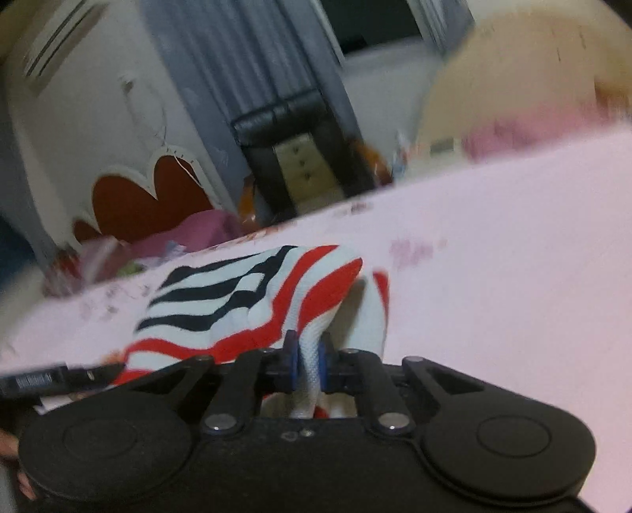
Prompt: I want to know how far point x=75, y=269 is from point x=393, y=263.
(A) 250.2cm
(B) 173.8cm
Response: B

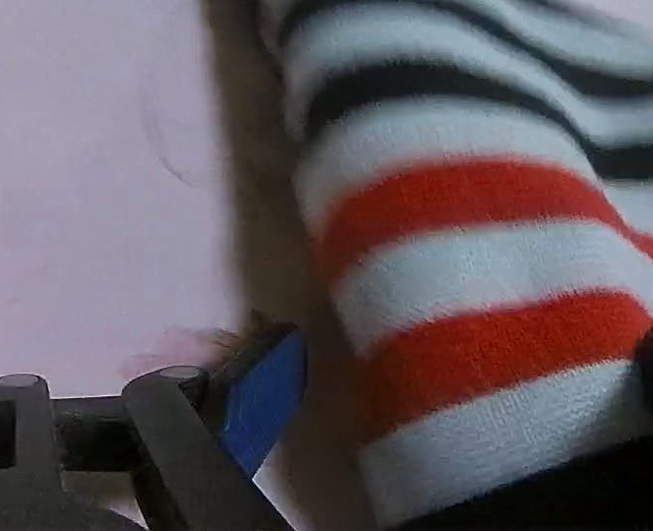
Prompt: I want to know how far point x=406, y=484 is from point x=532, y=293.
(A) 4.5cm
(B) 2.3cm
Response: A

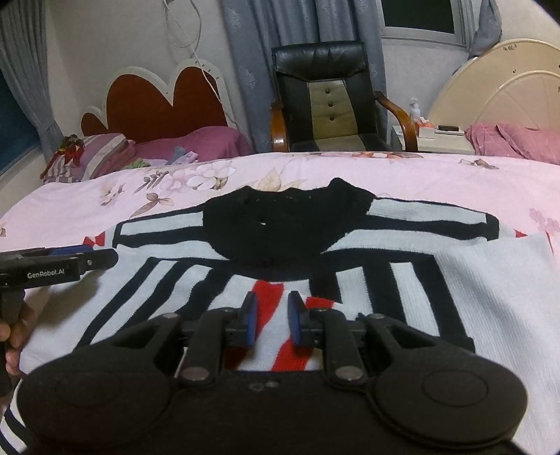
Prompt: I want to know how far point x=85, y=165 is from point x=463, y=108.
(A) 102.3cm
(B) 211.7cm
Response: B

